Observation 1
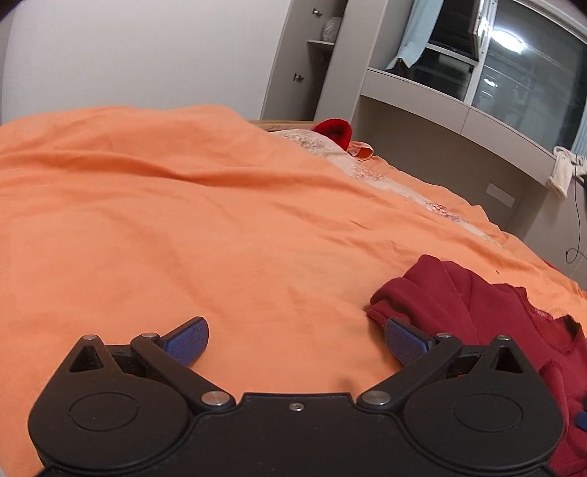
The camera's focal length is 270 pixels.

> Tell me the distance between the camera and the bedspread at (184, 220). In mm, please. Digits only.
251
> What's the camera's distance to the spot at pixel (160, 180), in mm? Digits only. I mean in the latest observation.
302
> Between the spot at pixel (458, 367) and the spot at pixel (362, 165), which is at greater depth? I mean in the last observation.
spot at pixel (362, 165)
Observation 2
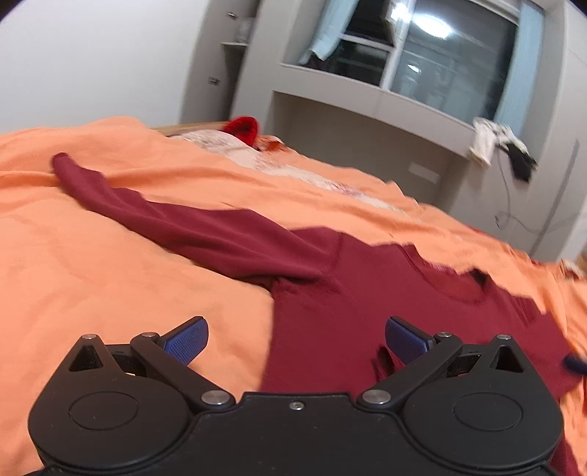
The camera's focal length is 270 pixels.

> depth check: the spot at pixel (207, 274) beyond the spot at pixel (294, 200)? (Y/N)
N
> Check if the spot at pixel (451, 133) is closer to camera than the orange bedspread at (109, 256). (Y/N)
N
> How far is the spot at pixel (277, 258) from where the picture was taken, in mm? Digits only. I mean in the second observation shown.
307
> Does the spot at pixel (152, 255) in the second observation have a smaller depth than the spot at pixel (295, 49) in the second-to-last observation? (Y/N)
Y
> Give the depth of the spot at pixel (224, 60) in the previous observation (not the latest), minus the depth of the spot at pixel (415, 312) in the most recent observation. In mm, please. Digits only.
981
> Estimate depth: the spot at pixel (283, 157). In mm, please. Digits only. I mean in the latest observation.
1087
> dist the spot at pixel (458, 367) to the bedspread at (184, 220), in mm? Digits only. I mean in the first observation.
251
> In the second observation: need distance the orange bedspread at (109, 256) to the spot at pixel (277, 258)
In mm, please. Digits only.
181
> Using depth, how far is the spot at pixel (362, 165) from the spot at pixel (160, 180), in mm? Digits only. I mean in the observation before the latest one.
672
